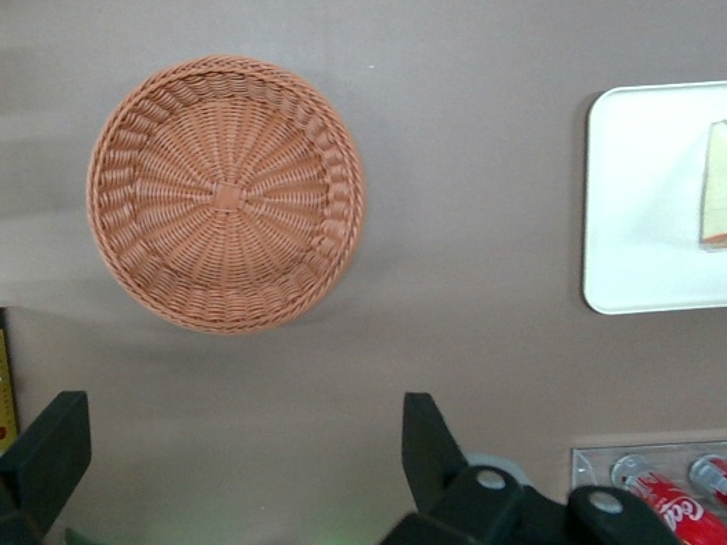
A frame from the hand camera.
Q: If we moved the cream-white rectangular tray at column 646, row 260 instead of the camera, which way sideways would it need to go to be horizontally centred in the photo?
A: Left.
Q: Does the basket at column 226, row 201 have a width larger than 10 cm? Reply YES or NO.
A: YES.
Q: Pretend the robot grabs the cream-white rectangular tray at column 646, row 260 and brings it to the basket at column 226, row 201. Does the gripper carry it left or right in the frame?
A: Left.
